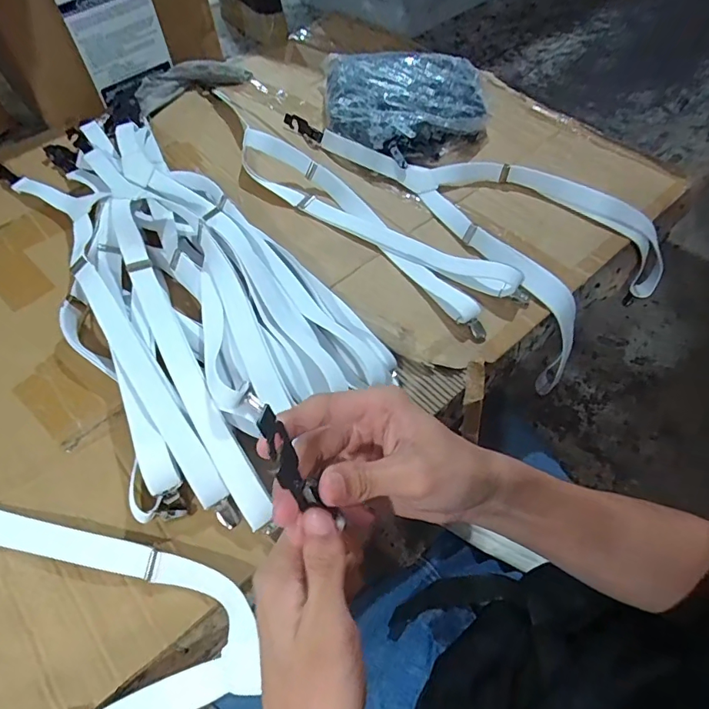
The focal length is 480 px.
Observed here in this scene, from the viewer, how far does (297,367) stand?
0.446 meters

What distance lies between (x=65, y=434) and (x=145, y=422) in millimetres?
108

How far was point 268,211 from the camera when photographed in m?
0.650

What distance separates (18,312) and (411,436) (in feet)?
1.767

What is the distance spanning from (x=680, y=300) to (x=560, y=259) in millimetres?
1246

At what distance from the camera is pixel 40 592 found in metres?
0.400

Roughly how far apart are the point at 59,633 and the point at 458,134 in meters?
0.738

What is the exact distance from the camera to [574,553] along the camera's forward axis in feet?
1.035

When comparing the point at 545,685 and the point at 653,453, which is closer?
the point at 545,685

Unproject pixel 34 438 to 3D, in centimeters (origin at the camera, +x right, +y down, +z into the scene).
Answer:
(-32.2, 8.5, 48.0)

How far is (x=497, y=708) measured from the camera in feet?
1.103

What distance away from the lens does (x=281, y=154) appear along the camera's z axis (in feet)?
2.148

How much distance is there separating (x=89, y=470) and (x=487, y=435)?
1.027 metres

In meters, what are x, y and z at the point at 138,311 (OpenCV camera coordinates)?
(-0.236, -0.048, 0.522)

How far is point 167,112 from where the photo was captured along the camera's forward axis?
0.774 meters

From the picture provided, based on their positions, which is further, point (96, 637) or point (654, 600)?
point (96, 637)

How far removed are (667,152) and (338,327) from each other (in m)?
0.626

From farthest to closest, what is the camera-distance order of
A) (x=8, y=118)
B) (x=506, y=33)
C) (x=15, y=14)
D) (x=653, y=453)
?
1. (x=653, y=453)
2. (x=506, y=33)
3. (x=8, y=118)
4. (x=15, y=14)

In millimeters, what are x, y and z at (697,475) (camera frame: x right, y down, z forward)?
(928, 328, 1292)

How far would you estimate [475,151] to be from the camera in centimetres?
72.1

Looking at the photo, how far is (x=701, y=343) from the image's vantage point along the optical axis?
148.5 cm

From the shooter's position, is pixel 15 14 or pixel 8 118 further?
pixel 8 118

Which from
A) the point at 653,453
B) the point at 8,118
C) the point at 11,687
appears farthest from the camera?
the point at 653,453
